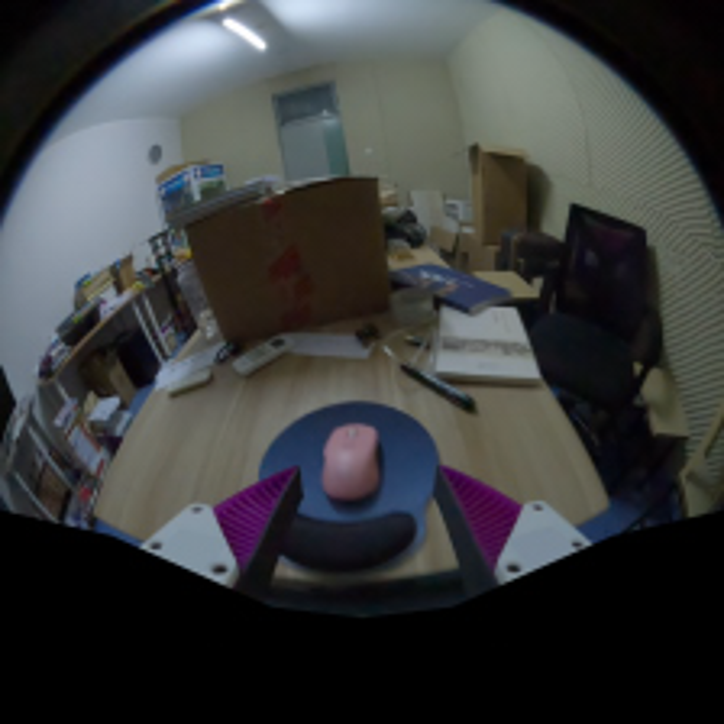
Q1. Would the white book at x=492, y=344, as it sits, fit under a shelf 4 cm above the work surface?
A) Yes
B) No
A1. A

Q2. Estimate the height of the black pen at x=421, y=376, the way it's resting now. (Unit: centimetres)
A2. 1.5 cm

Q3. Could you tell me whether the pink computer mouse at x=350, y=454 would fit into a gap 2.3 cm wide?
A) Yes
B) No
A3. B

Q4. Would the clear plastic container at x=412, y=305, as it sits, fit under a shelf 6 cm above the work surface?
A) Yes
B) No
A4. A

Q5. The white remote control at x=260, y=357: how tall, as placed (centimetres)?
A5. 1.6 cm

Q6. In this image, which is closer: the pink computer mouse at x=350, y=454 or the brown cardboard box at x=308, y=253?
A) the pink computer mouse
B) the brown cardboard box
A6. A

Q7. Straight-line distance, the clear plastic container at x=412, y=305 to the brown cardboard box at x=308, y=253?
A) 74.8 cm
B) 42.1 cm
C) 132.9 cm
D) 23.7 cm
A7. D

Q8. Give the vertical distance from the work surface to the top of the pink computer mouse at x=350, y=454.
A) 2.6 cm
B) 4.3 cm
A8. B

